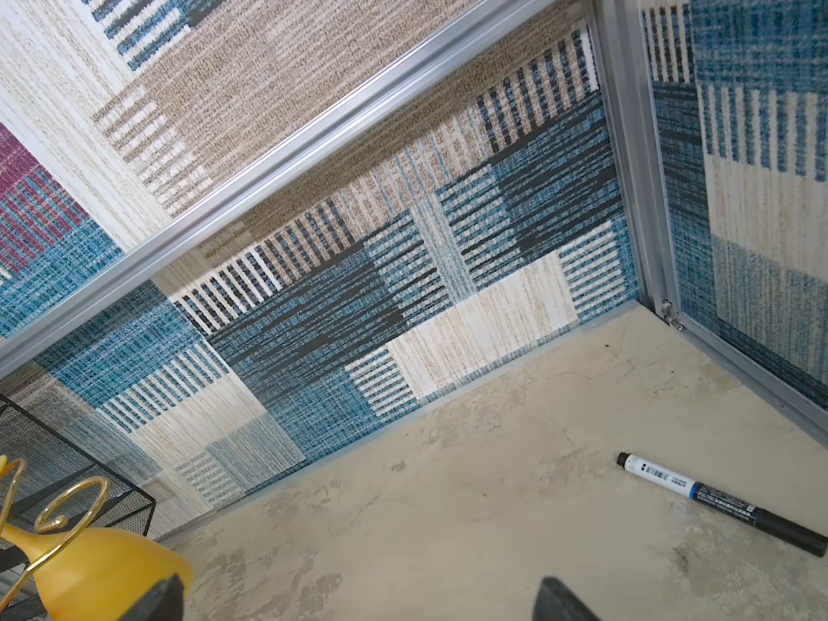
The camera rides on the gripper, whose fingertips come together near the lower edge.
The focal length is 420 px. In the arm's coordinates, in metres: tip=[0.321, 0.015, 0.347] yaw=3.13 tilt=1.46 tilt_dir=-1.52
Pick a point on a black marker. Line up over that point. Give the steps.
Black marker: pixel (724, 505)
Going straight down, the gripper lands: below the picture
Gap right in the picture ≈ 0.172 m
Gap up in the picture ≈ 0.176 m
Picture right, in the arm's axes = (cos(yaw), sin(yaw)) = (cos(3.13), sin(3.13)) = (-1.000, 0.012)
Picture up, in the arm's axes = (-sin(yaw), cos(yaw)) = (-0.012, -1.000)
Move = gap right × picture right + gap up × picture up = 0.172 × (-1.000, 0.012) + 0.176 × (-0.012, -1.000) = (-0.174, -0.174) m
Goal = tip + move = (0.321, 0.015) + (-0.174, -0.174) = (0.147, -0.159) m
Length of the move = √((-0.174)² + (-0.174)²) = 0.246 m
Lined up already (within 0.02 m)? 0.246 ≥ 0.02, so no
